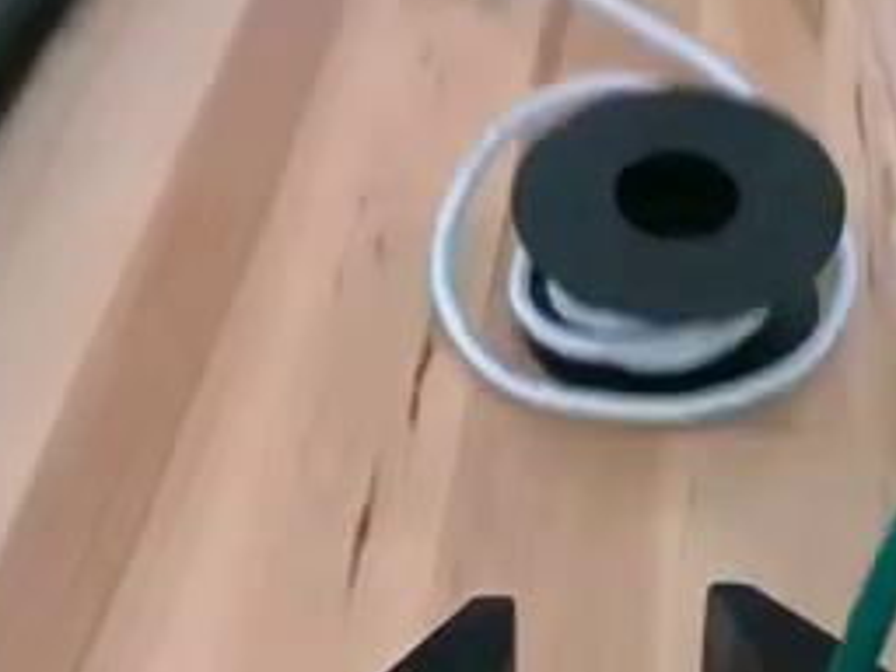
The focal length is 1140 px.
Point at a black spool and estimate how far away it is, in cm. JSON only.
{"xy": [677, 190], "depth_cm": 24.2}
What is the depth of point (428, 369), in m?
0.250
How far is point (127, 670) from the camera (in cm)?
21.2
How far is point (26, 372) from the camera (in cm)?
25.3
